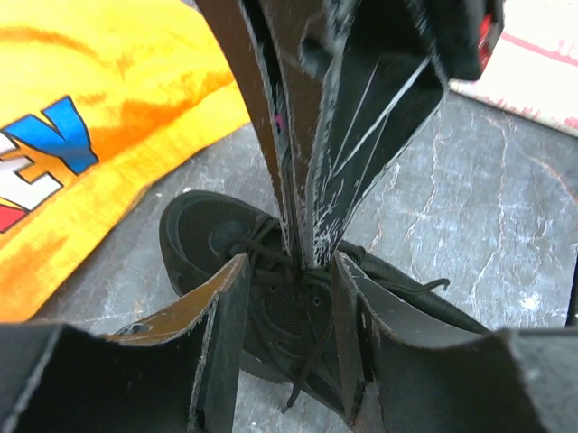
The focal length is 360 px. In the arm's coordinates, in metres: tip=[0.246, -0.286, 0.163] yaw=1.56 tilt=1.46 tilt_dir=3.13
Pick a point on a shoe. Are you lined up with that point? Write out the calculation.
Shoe: at (208, 227)
Going straight down, the gripper lands at: (290, 261)
Gap right in the image ≈ -0.061 m
Gap up in the image ≈ 0.066 m
Image right, in the arm's axes = (cos(yaw), sin(yaw)) = (cos(1.56), sin(1.56)) = (0.011, 1.000)
Image up, in the arm's axes = (-sin(yaw), cos(yaw)) = (-1.000, 0.011)
Move = gap right × image right + gap up × image up = -0.061 × (0.011, 1.000) + 0.066 × (-1.000, 0.011) = (-0.067, -0.060) m
New position = tip + move = (0.246, -0.286) + (-0.067, -0.060) = (0.179, -0.346) m
Distance to move = √((-0.067)² + (-0.060)²) = 0.090 m
Lined up (within 0.02 m)? 0.090 ≥ 0.02, so no
